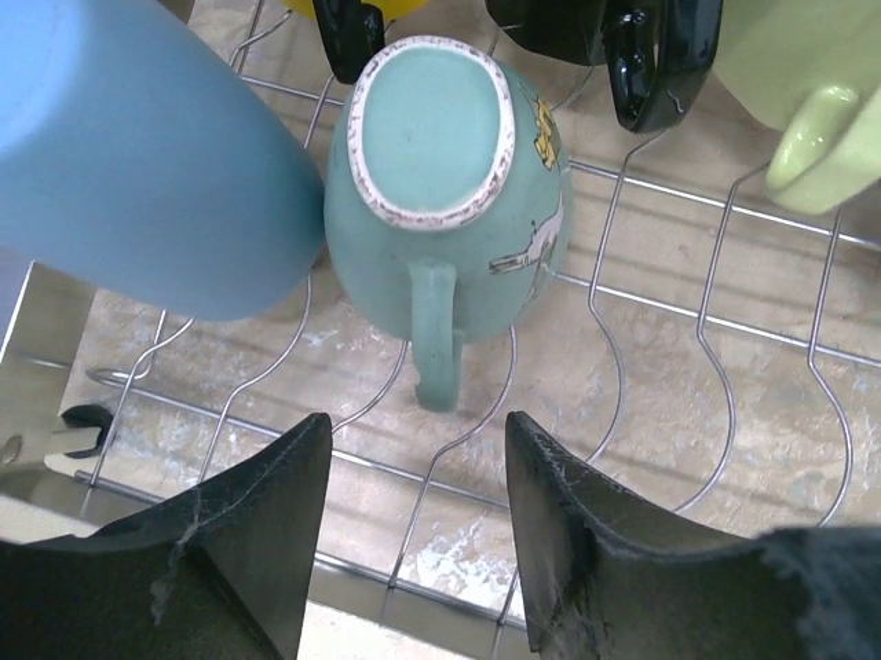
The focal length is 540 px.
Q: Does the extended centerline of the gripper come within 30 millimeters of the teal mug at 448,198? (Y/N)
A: N.
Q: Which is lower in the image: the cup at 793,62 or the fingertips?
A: In the image, the fingertips appear lower than the cup at 793,62.
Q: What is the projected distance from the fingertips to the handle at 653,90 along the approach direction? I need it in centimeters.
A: 6.9 centimeters from the fingertips.
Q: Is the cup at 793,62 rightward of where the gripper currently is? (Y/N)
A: Y.
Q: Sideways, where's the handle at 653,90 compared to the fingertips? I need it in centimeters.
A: Close to 6.6 centimeters to the right.
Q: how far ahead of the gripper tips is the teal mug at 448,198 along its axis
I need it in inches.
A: Approx. 1.1 inches.
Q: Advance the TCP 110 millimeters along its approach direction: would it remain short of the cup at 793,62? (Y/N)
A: N.
